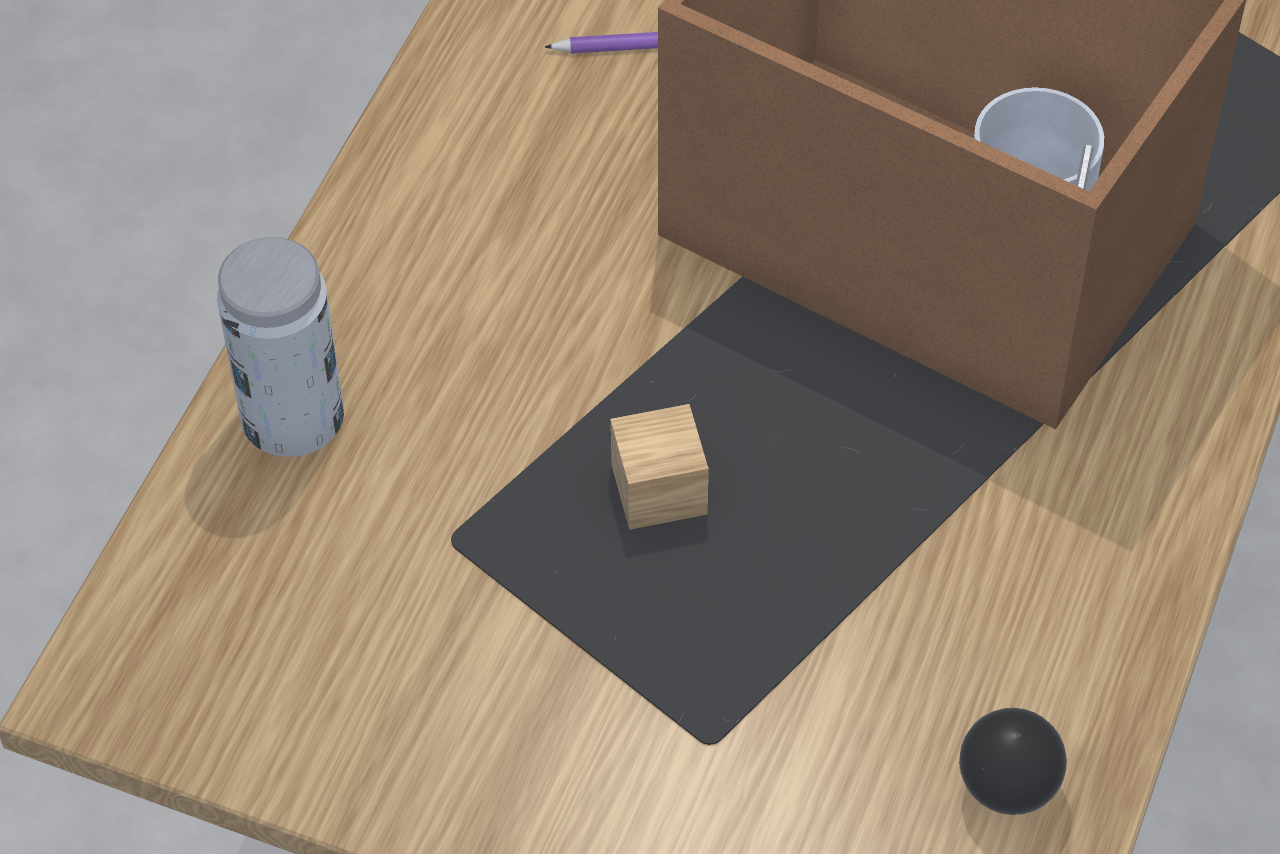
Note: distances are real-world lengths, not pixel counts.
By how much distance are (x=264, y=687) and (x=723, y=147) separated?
1.457ft

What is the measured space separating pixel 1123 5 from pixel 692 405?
371 millimetres

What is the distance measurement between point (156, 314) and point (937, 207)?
1.239 metres

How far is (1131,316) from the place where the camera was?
196.6cm

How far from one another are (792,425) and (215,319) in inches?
42.65

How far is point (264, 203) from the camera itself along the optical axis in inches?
116.38

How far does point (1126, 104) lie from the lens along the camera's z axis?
1.951 metres

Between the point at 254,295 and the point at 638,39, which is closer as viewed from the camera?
the point at 254,295

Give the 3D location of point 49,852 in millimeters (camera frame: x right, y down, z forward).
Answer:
(-501, 361, 2544)

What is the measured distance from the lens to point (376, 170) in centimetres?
204.8

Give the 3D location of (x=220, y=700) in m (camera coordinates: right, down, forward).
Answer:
(-0.253, 0.165, 1.807)

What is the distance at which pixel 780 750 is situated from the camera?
178.5cm

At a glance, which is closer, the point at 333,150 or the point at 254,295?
the point at 254,295

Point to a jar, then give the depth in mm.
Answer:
(280, 346), 1809 mm

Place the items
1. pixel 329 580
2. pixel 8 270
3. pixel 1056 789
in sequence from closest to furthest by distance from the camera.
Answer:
pixel 1056 789, pixel 329 580, pixel 8 270

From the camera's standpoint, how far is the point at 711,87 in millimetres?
1859

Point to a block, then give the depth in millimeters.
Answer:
(659, 466), 1840 millimeters

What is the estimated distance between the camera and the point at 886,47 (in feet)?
6.709

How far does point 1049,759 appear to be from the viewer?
171.9 centimetres
